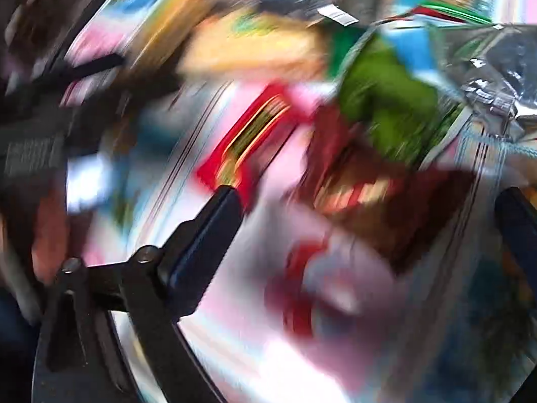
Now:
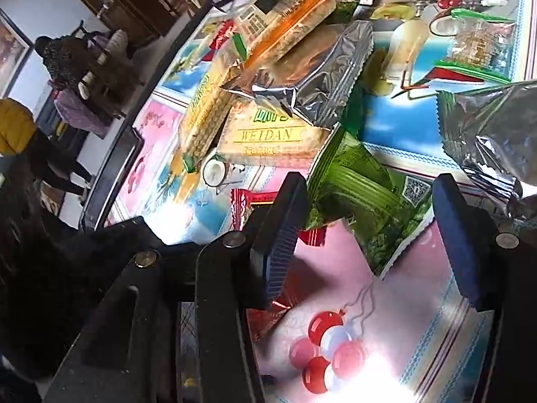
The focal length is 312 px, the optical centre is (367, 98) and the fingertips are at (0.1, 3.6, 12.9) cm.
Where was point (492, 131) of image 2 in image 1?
[486, 58]
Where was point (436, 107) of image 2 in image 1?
[426, 36]
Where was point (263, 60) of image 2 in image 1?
out of view
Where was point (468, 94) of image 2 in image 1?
[456, 28]
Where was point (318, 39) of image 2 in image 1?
out of view
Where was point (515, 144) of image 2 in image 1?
[508, 70]
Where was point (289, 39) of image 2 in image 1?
out of view
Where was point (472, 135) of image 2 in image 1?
[467, 59]
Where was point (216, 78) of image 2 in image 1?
out of view
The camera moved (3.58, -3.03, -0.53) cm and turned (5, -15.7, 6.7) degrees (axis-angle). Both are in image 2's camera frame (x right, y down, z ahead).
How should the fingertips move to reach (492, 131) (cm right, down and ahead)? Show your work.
Match in image 1: (486, 58)
Lens distortion: small
Corrected for the turn = (486, 58) rotated by (-5, 15.7, -6.7) degrees = (591, 60)
Disparity in x = 591 - 492 = 99 px
Pixels from centre = 591 - 367 = 224 px
Depth = (focal length × move right - pixels from centre × move ahead) / disparity = (312 × 3.58 - 224 × (-0.53)) / 99 = (1116.96 - (-118.72)) / 99 = 1235.68 / 99 = 12.5 cm
Right of the camera ≈ 5.3 cm
Down from the camera ≈ 1.4 cm
From the fingertips = (right, down, depth) - fingertips = (5.3, 1.4, 12.5) - (0.1, 3.6, 12.9) = (5.2, -2.2, -0.4) cm
Between the fingers? no
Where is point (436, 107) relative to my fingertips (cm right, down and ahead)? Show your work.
Match in image 1: (426, 36)
Lens distortion: small
Corrected for the turn = (426, 36) rotated by (-5, 15.7, -6.7) degrees = (513, 47)
Disparity in x = 513 - 436 = 77 px
Pixels from centre = 513 - 367 = 146 px
Depth = (focal length × move right - pixels from centre × move ahead) / disparity = (312 × 3.58 - 146 × (-0.53)) / 77 = (1116.96 - (-77.38)) / 77 = 1194.34 / 77 = 15.5 cm
Right of the camera = (x - centre x) × depth / focal length = (436 - 367) × 15.5 / 312 = 3.4 cm
Down from the camera = (y - centre y) × depth / focal length = (107 - 98) × 15.5 / 312 = 0.4 cm
From the fingertips = (right, down, depth) - fingertips = (3.4, 0.4, 15.5) - (0.1, 3.6, 12.9) = (3.3, -3.2, 2.6) cm
Between the fingers? no
